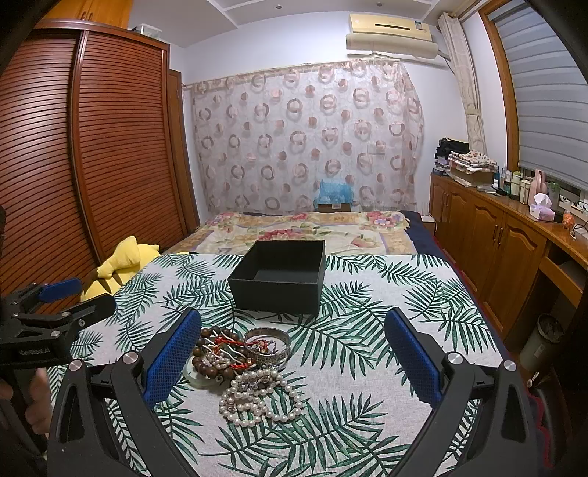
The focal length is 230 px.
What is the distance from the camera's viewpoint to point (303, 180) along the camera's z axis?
2.12 metres

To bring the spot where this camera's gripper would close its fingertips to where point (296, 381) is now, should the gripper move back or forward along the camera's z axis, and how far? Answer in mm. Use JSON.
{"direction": "forward", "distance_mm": 89}

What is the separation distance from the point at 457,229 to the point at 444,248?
32.1cm

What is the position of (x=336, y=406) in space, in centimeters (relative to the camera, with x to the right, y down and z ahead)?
(4.3, 15.9, 18.4)

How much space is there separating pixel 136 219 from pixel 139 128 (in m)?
0.52

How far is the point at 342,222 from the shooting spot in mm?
1396

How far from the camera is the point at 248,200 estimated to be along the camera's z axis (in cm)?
228.8

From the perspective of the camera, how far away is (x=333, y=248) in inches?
43.66

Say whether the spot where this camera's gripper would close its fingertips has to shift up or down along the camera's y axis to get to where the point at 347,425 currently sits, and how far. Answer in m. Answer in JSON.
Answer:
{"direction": "down", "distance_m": 0.133}

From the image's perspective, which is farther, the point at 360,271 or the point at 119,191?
the point at 119,191

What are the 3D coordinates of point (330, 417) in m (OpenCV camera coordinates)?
(0.037, 0.165, 0.174)

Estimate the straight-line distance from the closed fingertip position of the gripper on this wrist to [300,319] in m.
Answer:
0.19

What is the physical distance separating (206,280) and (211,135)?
214.4 centimetres

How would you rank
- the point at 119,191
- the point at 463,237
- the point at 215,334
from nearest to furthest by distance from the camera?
1. the point at 215,334
2. the point at 119,191
3. the point at 463,237

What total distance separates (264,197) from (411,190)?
1457mm

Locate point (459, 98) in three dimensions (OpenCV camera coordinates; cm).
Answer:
(161.9, -145.0, 137.3)

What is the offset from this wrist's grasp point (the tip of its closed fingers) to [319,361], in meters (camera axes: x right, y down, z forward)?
(0.030, 0.096, 0.109)

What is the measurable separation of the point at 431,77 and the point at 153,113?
235.5 cm

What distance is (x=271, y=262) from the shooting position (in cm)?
42.1

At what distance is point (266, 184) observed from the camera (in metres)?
2.19

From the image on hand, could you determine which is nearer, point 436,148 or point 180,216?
point 180,216

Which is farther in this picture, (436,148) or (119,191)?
(436,148)

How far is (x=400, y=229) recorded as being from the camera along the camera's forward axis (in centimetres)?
124.5

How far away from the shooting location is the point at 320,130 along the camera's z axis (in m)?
1.89

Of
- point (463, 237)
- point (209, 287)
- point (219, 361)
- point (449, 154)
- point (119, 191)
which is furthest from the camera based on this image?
point (449, 154)

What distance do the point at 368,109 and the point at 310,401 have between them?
2181mm

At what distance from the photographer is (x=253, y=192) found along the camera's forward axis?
2.24 metres
